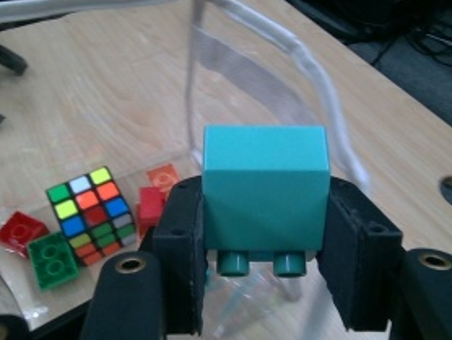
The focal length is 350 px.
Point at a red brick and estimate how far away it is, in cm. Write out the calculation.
Pixel: (20, 230)
Opposite edges: (9, 247), (34, 218)
Apparent span = √((34 - 9)² + (247 - 218)²) = 38 px
Actual span ≈ 3.2 cm
Distance = focal length · actual span / apparent span = 350 · 3.2 / 38 = 29.5 cm
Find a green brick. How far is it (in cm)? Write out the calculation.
Pixel: (54, 259)
Opposite edges: (33, 267), (73, 253)
Apparent span = √((73 - 33)² + (267 - 253)²) = 42 px
Actual span ≈ 3.4 cm
Distance = focal length · actual span / apparent span = 350 · 3.4 / 42 = 28.3 cm
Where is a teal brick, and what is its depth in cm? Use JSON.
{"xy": [265, 183], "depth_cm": 9.2}
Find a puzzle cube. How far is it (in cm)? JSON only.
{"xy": [90, 210], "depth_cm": 29.1}
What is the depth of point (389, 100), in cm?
48.9
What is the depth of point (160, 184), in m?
0.353
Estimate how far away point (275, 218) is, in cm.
9.4
